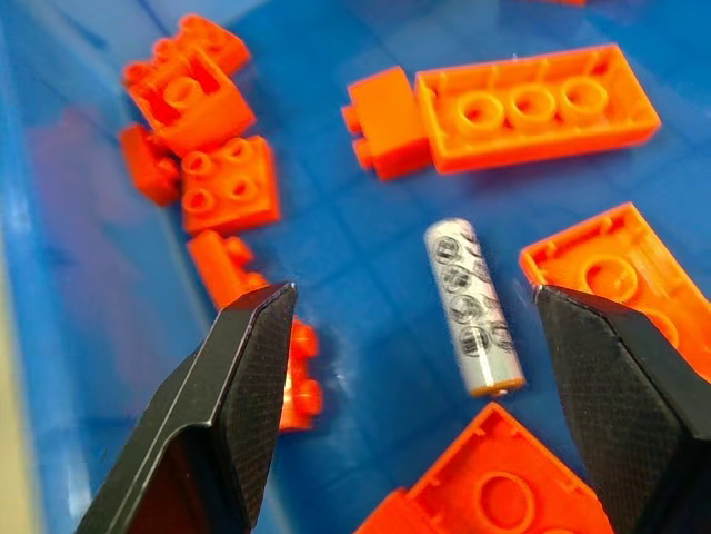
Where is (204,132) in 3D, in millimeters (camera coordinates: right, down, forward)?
(-56, -52, 169)

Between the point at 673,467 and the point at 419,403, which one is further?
the point at 419,403

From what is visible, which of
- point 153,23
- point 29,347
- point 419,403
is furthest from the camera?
point 153,23

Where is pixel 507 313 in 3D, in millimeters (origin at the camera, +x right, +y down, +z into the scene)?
(46, 13, 127)

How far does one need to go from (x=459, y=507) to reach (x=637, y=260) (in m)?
0.080

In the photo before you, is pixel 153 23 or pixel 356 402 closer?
pixel 356 402

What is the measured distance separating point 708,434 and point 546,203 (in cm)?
9.2

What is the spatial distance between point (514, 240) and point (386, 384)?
2.30 inches

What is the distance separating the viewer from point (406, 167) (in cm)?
15.0

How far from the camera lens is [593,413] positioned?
77 mm

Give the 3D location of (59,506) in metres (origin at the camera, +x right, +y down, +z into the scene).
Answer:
(-0.050, 0.041, 0.074)

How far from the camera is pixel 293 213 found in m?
0.158

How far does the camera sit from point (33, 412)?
0.267ft

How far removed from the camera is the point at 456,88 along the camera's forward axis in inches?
5.42

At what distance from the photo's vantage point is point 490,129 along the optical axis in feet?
0.425

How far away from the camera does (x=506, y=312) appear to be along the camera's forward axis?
127 mm

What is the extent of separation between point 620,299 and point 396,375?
0.209ft

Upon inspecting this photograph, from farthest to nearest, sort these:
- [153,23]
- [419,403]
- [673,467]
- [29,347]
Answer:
[153,23]
[419,403]
[29,347]
[673,467]

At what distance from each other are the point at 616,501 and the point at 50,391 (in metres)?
0.105

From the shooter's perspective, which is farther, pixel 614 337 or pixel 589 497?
pixel 589 497

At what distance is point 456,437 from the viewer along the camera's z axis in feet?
0.383

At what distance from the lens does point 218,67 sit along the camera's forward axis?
17.8 cm

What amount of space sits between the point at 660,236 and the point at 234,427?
12.5 cm
